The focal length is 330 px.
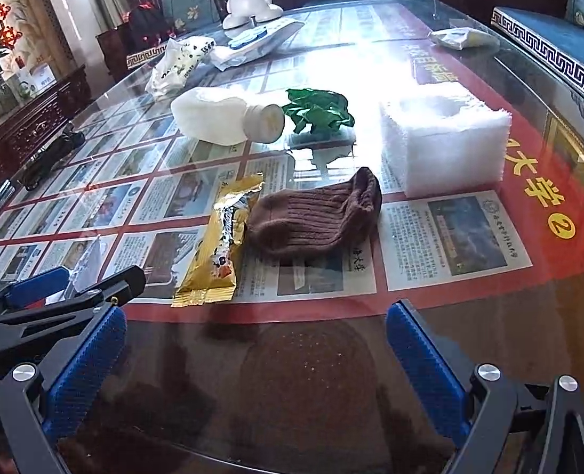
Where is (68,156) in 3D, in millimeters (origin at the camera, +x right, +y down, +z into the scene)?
(-367, -129, 436)

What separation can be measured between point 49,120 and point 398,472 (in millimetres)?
1995

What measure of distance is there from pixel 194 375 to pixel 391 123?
204 mm

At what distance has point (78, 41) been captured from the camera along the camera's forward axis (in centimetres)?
173.5

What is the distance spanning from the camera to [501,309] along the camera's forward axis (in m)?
0.152

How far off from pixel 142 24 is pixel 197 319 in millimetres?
2110

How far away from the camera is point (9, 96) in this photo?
4.690ft

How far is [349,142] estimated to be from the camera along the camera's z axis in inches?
11.32

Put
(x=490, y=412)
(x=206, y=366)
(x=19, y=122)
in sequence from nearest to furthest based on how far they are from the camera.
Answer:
(x=490, y=412) → (x=206, y=366) → (x=19, y=122)

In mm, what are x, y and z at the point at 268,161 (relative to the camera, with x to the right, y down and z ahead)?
(-21, -69, 293)

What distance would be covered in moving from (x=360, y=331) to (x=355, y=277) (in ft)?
0.116

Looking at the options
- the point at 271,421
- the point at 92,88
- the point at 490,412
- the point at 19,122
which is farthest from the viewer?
the point at 92,88

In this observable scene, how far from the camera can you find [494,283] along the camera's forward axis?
0.164m

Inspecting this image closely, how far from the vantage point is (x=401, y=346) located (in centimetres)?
10.5

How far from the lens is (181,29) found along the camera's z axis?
1.777 meters

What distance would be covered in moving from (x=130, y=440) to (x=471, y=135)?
0.274 m

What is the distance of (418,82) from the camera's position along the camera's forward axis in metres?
0.354

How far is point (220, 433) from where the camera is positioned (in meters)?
0.139

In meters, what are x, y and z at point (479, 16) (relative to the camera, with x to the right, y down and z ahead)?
(0.950, -1.017, 1.116)

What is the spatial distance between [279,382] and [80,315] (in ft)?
0.328

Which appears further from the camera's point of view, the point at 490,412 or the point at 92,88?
the point at 92,88

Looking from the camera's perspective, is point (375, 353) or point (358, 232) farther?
point (358, 232)

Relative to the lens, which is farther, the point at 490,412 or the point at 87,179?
the point at 87,179
